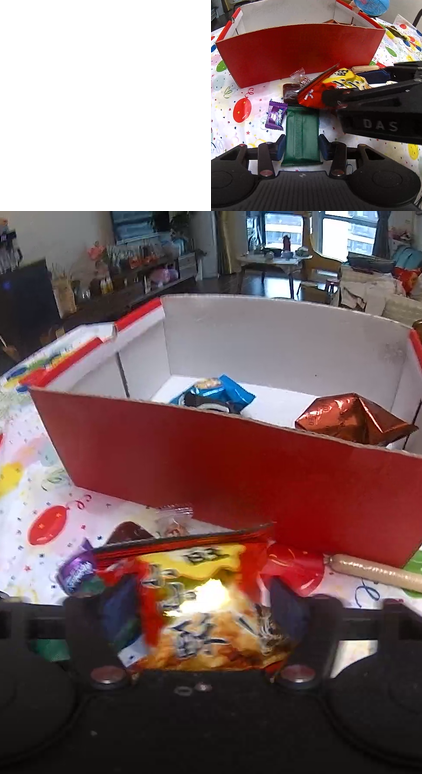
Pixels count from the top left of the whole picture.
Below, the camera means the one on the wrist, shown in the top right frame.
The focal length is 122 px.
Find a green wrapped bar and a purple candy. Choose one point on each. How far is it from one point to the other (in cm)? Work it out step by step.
Green wrapped bar: pixel (301, 134), depth ~ 15.5 cm
Purple candy: pixel (276, 117), depth ~ 17.1 cm
Gap across the image ~ 4.3 cm
Depth gap = 17.1 - 15.5 = 1.6 cm
Total distance = sqrt(gap across the image**2 + depth gap**2) = sqrt(4.3**2 + 1.6**2) = 4.6 cm
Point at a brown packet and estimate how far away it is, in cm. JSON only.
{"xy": [290, 95], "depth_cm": 17.8}
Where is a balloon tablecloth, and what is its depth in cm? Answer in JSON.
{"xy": [214, 97], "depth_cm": 19.9}
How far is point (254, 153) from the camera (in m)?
0.093
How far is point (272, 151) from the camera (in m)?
0.100
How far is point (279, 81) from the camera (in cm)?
21.6
